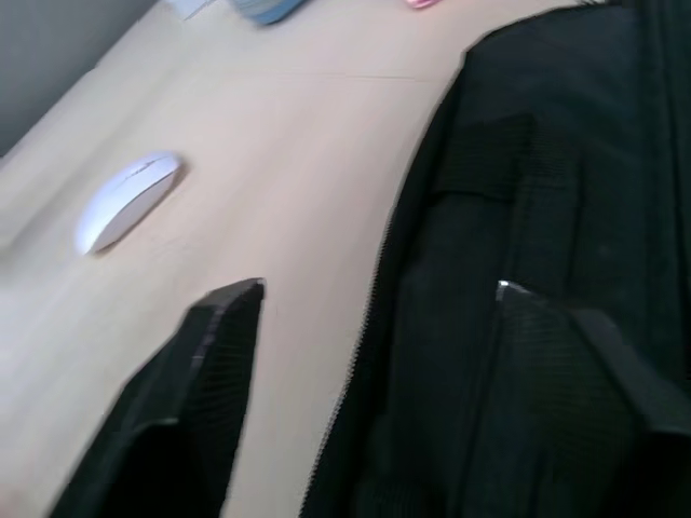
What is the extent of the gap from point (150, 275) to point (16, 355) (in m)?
0.125

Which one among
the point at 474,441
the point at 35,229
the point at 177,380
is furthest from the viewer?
the point at 35,229

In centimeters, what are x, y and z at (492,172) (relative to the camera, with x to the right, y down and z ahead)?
(5.5, -3.2, 15.8)

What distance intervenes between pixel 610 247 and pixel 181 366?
0.123 metres

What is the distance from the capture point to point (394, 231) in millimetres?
167

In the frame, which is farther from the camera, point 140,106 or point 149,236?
point 140,106

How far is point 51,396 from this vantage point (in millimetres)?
263

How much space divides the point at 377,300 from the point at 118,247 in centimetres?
24.6

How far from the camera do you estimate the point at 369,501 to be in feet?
0.406

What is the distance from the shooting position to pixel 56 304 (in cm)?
31.8

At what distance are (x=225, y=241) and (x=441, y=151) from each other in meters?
0.149

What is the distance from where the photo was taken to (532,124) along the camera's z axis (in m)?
0.159

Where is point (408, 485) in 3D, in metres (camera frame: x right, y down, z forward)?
(0.018, 0.065, 0.120)

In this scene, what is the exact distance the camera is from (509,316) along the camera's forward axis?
0.108 metres

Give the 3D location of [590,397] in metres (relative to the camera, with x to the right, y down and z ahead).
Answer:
(0.039, 0.022, 0.066)

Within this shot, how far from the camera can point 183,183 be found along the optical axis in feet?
1.068

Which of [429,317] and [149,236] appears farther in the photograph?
[149,236]

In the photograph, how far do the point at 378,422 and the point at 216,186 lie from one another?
0.222 m

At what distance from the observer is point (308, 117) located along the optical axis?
30.0 centimetres

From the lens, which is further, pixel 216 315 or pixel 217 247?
pixel 217 247

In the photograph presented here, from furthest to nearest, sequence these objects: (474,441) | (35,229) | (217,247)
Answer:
(35,229)
(217,247)
(474,441)

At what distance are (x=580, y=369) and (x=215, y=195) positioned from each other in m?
0.271

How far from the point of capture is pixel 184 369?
0.213ft
